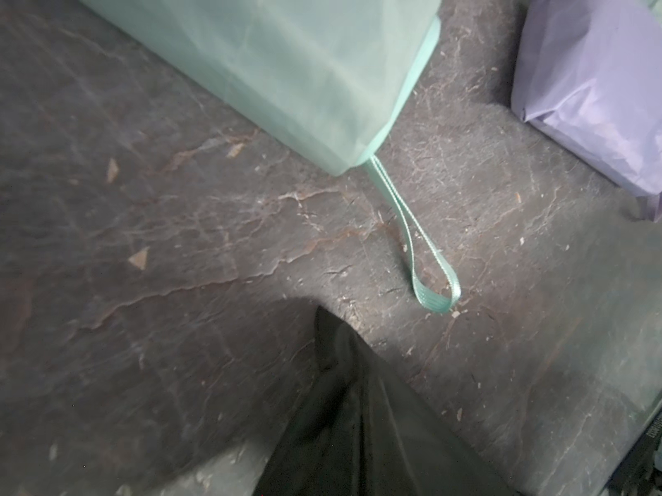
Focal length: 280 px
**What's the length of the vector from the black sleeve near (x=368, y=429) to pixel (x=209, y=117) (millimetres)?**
The distance is about 95 millimetres.

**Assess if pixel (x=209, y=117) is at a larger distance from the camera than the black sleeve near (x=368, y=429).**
yes

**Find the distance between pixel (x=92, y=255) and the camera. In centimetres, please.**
I'd say 8.5 centimetres.

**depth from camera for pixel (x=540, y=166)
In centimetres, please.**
The camera is 15.8 centimetres from pixel (x=540, y=166).

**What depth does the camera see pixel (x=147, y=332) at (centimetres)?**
9.2 centimetres.

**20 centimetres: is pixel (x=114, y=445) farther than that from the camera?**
no

